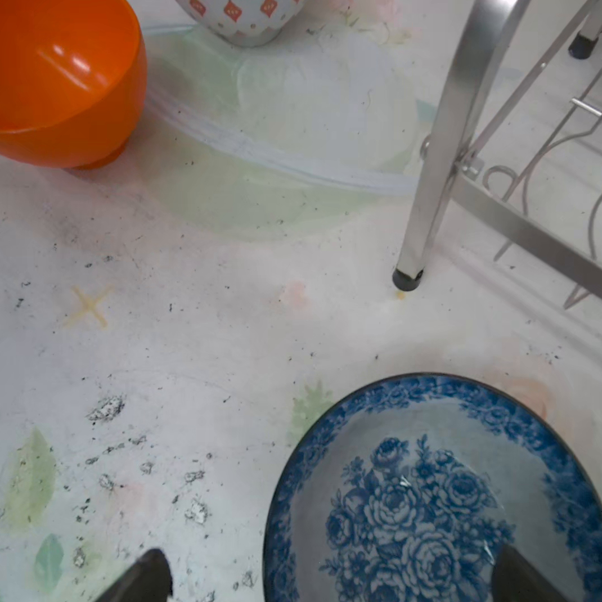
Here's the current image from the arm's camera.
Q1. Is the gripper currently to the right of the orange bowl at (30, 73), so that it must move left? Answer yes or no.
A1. Yes

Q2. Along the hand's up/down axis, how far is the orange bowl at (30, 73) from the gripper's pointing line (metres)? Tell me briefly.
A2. Around 0.126 metres up, I think.

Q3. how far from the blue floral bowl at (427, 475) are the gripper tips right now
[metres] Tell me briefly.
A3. 0.100 metres.

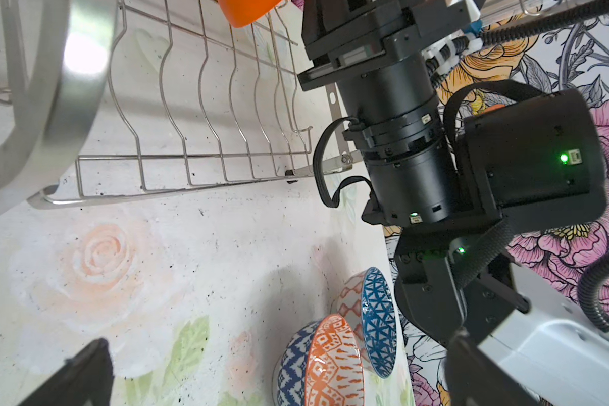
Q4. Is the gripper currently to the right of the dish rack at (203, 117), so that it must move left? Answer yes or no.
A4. Yes

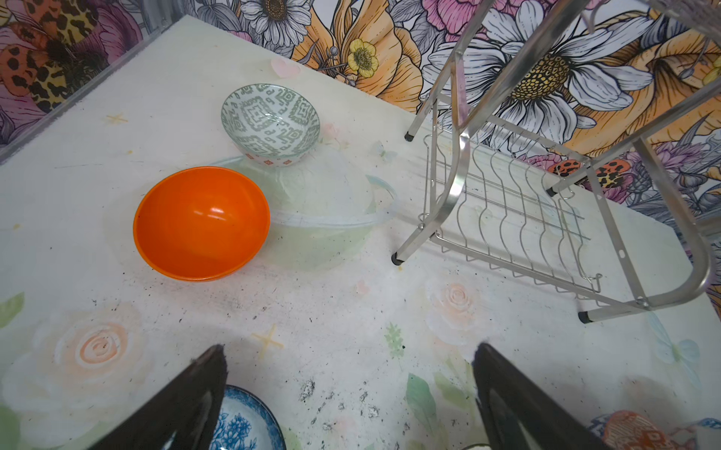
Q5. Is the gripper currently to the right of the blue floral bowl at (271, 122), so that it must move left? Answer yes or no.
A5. Yes

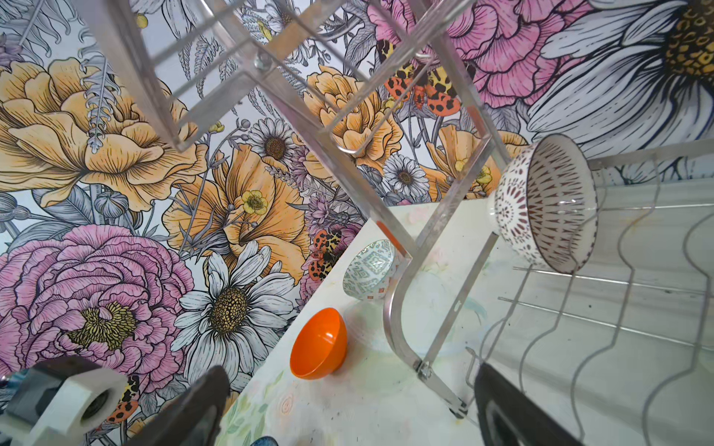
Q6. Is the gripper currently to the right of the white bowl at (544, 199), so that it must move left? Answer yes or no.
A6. No

